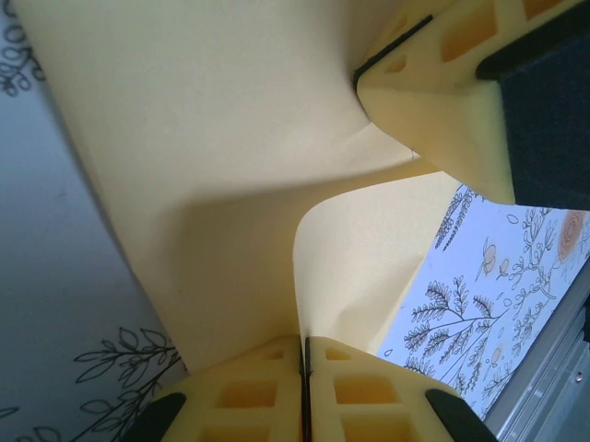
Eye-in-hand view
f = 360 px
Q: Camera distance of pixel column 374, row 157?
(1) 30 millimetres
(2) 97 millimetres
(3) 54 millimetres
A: 2
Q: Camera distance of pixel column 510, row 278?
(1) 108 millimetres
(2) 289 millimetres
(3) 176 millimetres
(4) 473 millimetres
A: 3
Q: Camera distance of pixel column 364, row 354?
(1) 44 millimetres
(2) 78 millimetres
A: 2
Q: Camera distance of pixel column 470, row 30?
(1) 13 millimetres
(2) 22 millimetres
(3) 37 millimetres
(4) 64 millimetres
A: 4
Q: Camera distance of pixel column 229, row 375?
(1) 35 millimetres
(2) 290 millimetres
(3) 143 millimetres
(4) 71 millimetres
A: 4
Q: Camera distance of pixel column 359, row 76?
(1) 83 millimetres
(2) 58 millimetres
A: 1
